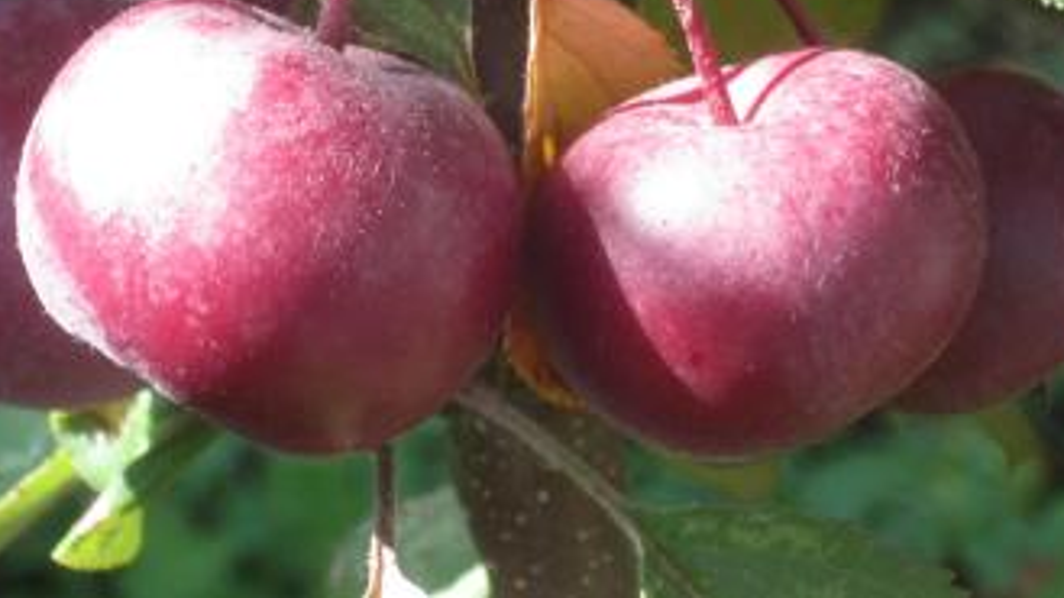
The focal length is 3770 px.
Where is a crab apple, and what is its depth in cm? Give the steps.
Pixel: (270, 221)
Opposite edges: (37, 117), (496, 331)
Apparent size = √((496 - 37)² + (331 - 117)²) = 506 px
Real size ≈ 3.7 cm
Depth = focal length × real size / apparent size = 3770 × 3.7 / 506 = 27.6 cm
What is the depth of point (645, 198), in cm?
28.3
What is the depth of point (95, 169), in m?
0.274
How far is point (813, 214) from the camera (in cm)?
28.0
